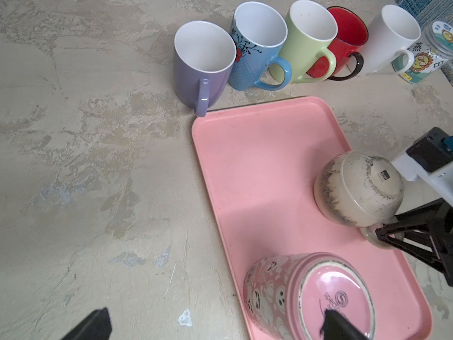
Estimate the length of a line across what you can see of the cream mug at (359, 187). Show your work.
Actual size: about 9.2 cm
Edge pixels: (351, 226), (366, 155)
Size in the image = sqrt((366 - 351)^2 + (226 - 155)^2) = 73 px
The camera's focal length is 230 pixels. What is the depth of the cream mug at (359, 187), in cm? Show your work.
Distance = focal length * actual size / size in the image = 230 * 9.2 / 73 = 29.0 cm
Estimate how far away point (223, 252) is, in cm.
30.5
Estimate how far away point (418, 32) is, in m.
0.409
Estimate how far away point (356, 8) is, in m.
0.601
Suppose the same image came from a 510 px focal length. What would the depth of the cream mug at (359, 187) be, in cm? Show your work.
Distance = focal length * actual size / size in the image = 510 * 9.2 / 73 = 64.3 cm
